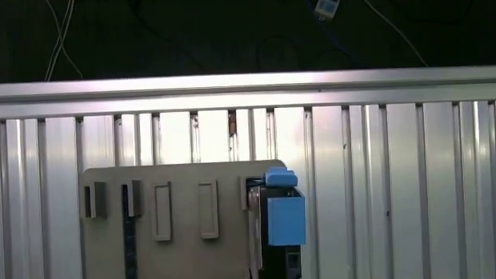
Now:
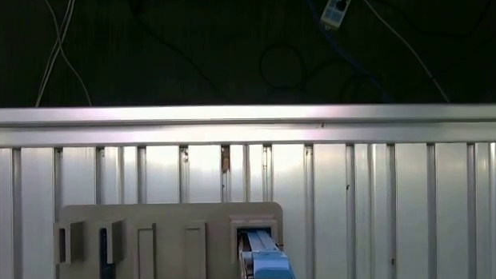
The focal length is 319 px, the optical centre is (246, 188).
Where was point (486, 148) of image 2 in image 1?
[470, 106]
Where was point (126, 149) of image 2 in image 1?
[141, 116]
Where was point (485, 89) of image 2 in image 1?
hidden
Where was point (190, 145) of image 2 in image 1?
[199, 111]
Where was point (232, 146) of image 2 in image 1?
[238, 111]
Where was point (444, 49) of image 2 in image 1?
[436, 36]
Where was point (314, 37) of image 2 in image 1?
[309, 28]
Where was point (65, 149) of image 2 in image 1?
[85, 118]
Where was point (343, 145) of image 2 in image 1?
[339, 107]
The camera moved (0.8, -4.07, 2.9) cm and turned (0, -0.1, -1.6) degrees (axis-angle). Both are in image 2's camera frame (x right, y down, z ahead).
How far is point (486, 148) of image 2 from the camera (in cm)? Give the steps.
In image 1: (470, 106)
Lens distortion: small
Corrected for the turn = (470, 106) rotated by (0, 0.1, 1.6) degrees = (473, 112)
Disparity in y = 112 - 148 = -36 px
Pixels from centre = 112 - 188 = -76 px
Depth = (focal length · move down - pixels from centre · move ahead) / disparity = (319 · (-4.07) - (-76) · 2.9) / (-36) = (-1298.33 - (-220.4)) / (-36) = -1077.93 / (-36) = 29.9 cm
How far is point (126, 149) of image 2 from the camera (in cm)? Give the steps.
In image 1: (141, 116)
Lens distortion: small
Corrected for the turn = (141, 116) rotated by (0, 0.1, 1.6) degrees = (144, 113)
Disparity in y = 113 - 149 = -36 px
Pixels from centre = 113 - 188 = -75 px
Depth = (focal length · move down - pixels from centre · move ahead) / disparity = (319 · (-4.07) - (-75) · 2.9) / (-36) = (-1298.33 - (-217.5)) / (-36) = -1080.83 / (-36) = 30.0 cm
